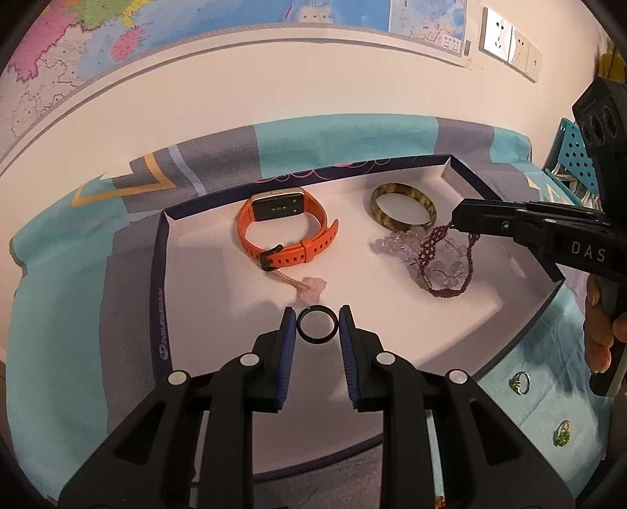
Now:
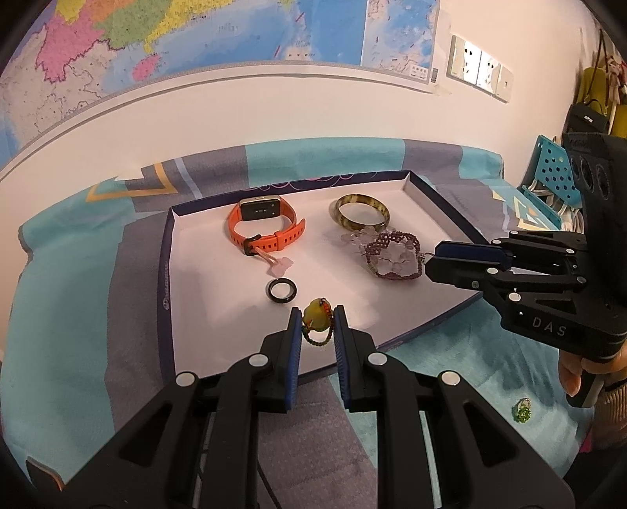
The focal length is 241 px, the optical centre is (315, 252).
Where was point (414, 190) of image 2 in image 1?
[455, 178]
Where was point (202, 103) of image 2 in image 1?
[198, 78]
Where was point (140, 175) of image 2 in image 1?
[129, 170]
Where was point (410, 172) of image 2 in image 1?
[450, 157]
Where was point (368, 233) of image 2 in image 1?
[416, 235]
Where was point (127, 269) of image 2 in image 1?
[118, 292]
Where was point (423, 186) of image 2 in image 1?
[465, 172]
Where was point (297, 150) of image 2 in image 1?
[317, 128]
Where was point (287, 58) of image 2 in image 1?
[301, 20]
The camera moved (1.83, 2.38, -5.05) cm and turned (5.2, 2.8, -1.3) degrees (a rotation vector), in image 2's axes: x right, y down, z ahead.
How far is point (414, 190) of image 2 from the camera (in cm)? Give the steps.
Same point in image 1: (455, 178)
Lens distortion: too large to triangulate
Estimated depth ≈ 29.6 cm
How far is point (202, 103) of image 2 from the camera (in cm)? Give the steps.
Same point in image 1: (198, 78)
Lens distortion: too large to triangulate
Estimated depth ≈ 22.8 cm
